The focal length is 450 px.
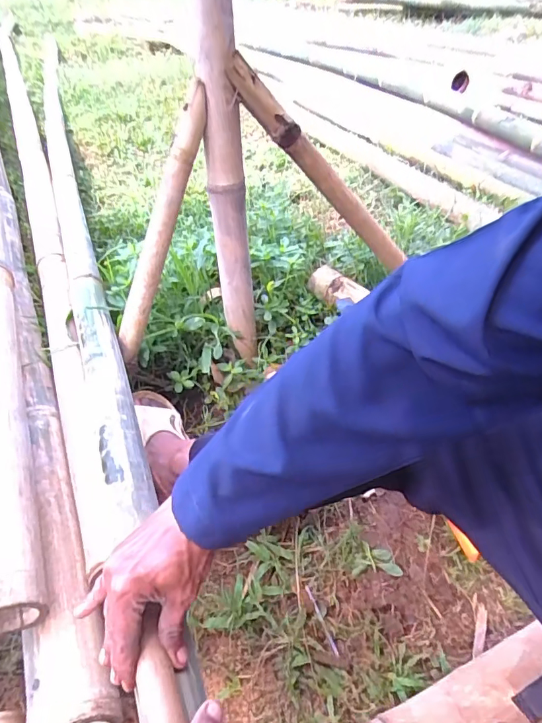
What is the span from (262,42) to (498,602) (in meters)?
2.502

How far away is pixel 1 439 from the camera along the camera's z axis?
0.548 metres

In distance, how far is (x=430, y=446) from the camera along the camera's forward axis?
363 millimetres

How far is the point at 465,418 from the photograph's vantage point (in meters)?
0.344

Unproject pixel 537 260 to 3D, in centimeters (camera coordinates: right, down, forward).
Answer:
(15.2, -5.8, 25.8)

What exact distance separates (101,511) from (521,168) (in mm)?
1294

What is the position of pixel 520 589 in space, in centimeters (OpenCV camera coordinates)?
(23.4, 21.4, 42.3)

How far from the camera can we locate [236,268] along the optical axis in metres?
0.758

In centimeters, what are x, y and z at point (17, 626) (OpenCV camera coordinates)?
(-25.8, 27.1, 46.0)

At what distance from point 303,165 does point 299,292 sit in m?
0.296

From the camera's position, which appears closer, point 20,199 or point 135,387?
point 135,387

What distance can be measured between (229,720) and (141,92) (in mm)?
2305

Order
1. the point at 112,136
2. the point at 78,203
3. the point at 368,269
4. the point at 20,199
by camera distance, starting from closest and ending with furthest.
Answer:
the point at 368,269 → the point at 78,203 → the point at 20,199 → the point at 112,136

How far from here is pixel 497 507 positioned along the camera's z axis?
40.9 centimetres

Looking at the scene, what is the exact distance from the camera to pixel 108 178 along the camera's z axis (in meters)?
1.448

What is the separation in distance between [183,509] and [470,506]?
0.887 feet

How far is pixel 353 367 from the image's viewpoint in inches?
13.00

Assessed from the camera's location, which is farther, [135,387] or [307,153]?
[135,387]

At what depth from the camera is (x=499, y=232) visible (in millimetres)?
283

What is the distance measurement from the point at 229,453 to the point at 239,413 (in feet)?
0.123

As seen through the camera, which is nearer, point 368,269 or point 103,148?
point 368,269

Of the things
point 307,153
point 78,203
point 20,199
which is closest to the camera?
point 307,153

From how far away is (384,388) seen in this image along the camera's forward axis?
0.334 meters
